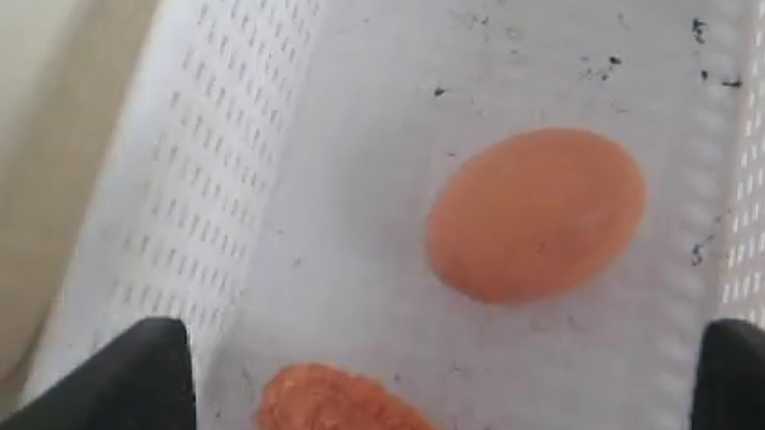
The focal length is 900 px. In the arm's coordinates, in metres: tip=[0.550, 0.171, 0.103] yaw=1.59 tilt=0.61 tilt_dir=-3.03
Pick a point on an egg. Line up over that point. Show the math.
Egg: at (537, 215)
Going straight down, the gripper lands at: (467, 373)
Gap right in the image ≈ 0.018 m
Gap up in the image ≈ 0.041 m
Image right, in the arm's axes = (cos(yaw), sin(yaw)) = (cos(1.59), sin(1.59)) = (-0.019, 1.000)
Image up, in the arm's axes = (-sin(yaw), cos(yaw)) = (-1.000, -0.019)
Move = gap right × image right + gap up × image up = 0.018 × (-0.019, 1.000) + 0.041 × (-1.000, -0.019) = (-0.041, 0.017) m
Goal = tip + move = (0.550, 0.171) + (-0.041, 0.017) = (0.509, 0.188) m
Distance to move = √((-0.041)² + 0.017²) = 0.044 m
Already lined up (within 0.02 m)? 0.044 ≥ 0.02, so no
